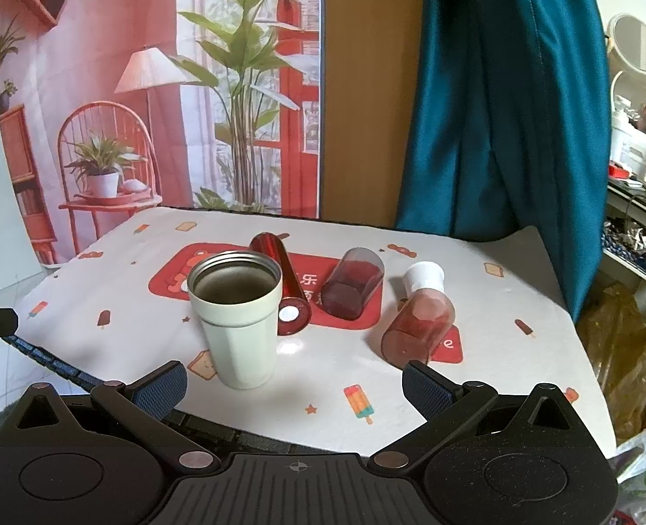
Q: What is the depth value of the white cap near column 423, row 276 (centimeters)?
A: It's roughly 42.6cm from the lens.
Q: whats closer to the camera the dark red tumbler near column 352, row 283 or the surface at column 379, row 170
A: It looks like the dark red tumbler near column 352, row 283 is nearer.
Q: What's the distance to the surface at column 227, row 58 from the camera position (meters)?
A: 0.672m from the camera.
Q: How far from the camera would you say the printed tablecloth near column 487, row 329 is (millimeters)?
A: 414mm, roughly.
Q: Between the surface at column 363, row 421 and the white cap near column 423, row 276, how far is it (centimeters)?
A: I get 21.0cm.
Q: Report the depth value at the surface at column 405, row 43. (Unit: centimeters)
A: Depth: 50.6cm.
